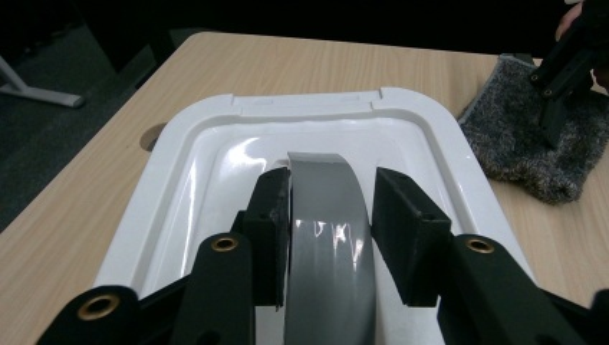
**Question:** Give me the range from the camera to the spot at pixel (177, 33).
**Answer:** 1.562m

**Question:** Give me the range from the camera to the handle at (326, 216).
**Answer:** 0.084m

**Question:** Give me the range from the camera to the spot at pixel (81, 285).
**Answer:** 0.261m

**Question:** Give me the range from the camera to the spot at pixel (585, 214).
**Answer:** 0.278m

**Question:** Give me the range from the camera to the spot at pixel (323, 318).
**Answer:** 0.072m

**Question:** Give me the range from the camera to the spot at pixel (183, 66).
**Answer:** 0.468m

